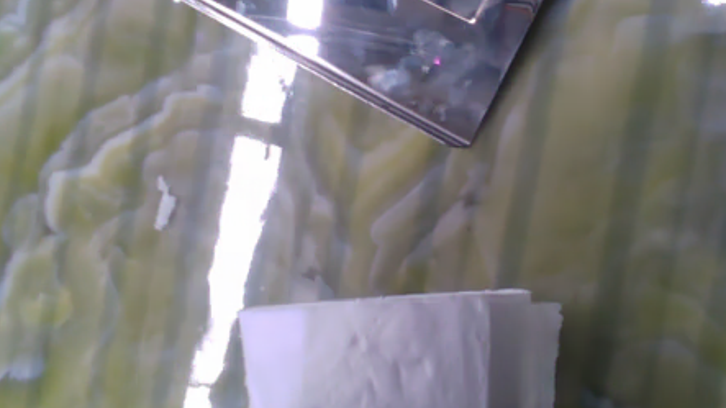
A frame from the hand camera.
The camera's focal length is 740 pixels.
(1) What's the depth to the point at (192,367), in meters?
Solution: 0.358 m.
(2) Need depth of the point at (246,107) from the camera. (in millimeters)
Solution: 358 mm.
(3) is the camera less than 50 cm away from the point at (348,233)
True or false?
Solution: True.
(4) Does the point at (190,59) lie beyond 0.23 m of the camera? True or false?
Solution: True.
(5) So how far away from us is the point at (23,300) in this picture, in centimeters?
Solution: 40.8 cm.
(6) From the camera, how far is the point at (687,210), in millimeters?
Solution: 269 mm.
